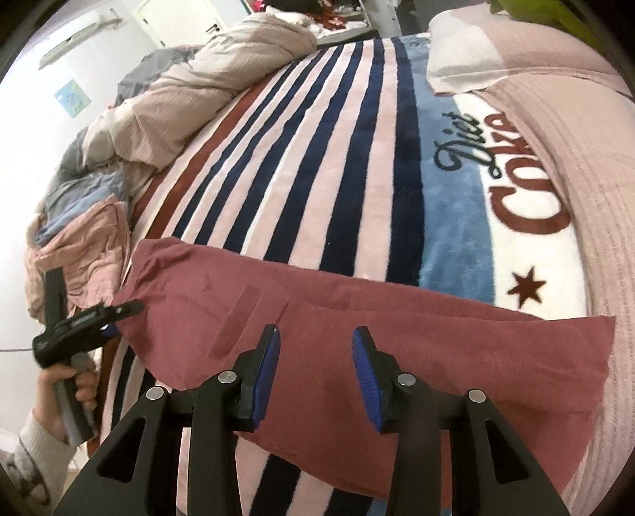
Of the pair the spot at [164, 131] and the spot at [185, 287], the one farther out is the spot at [164, 131].
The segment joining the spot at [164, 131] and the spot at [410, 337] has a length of 26.2 inches.
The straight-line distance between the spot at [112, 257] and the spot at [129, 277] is 5.0 inches.
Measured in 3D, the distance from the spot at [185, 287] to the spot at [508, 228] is 13.8 inches.
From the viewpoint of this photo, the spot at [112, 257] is 14.2 inches away.
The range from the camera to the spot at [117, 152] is 16.5 inches.
